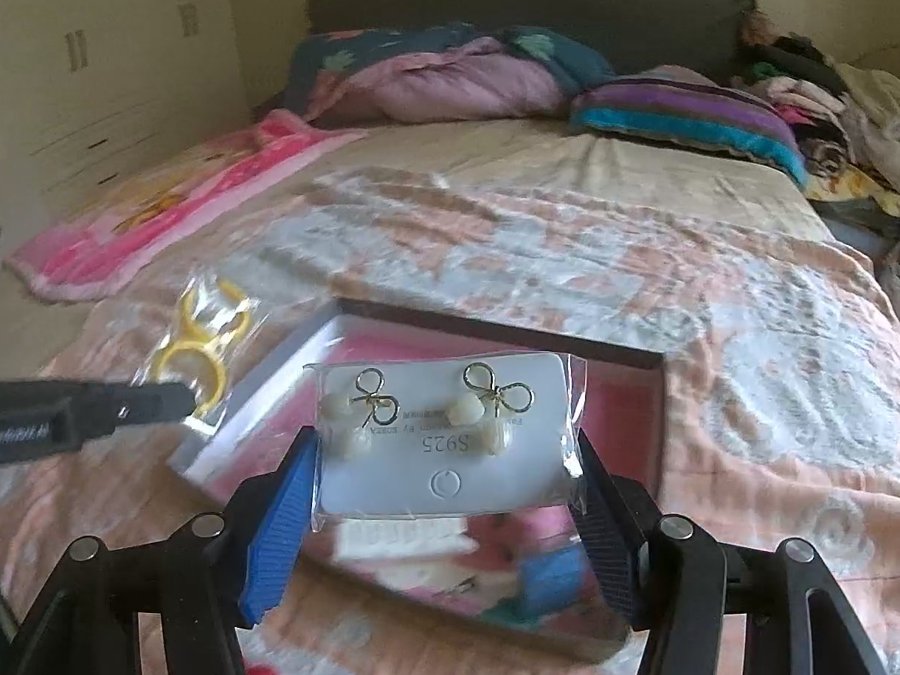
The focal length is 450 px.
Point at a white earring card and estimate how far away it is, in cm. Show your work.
Location: (414, 466)
Opposite edges: (320, 442), (574, 430)
Size in the image = √((574 - 320)² + (442 - 430)²) = 254 px
Actual size ≈ 6.2 cm
Distance = focal length · actual size / size in the image = 450 · 6.2 / 254 = 11.0 cm
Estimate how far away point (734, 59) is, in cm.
132.9
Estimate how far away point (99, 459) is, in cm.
30.3
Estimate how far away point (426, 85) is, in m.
1.185
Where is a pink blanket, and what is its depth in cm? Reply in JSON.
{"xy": [86, 257], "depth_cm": 66.6}
